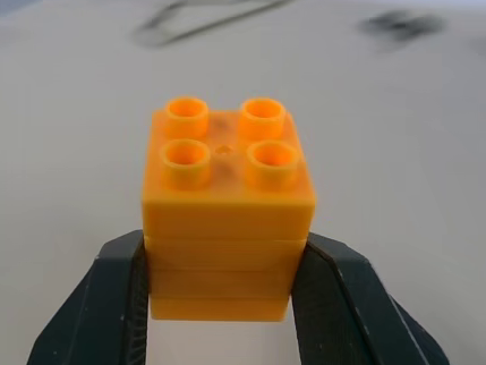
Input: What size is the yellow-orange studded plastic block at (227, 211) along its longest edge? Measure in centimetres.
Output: 4.7 cm
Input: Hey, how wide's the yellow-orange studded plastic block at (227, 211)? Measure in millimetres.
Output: 31 mm
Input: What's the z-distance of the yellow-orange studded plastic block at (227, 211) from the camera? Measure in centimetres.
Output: 8.1 cm
